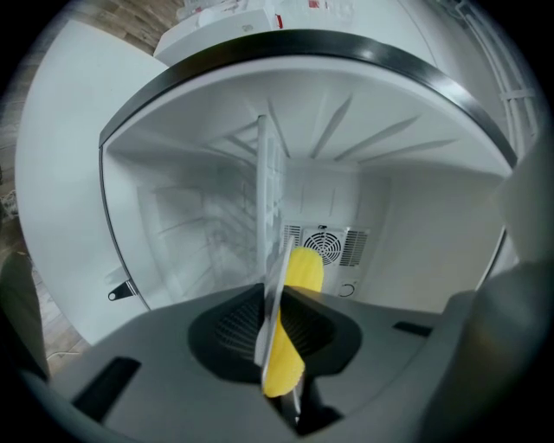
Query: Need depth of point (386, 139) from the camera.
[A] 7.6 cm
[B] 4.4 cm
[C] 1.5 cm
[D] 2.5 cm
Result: [A] 7.6 cm
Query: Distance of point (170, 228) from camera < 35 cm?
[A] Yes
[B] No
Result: [A] Yes
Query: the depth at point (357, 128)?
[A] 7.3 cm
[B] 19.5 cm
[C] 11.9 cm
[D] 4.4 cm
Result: [A] 7.3 cm
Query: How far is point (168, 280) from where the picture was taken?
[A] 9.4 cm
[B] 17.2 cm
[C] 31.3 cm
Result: [B] 17.2 cm
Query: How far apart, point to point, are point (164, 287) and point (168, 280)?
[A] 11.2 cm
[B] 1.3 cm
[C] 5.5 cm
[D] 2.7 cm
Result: [B] 1.3 cm
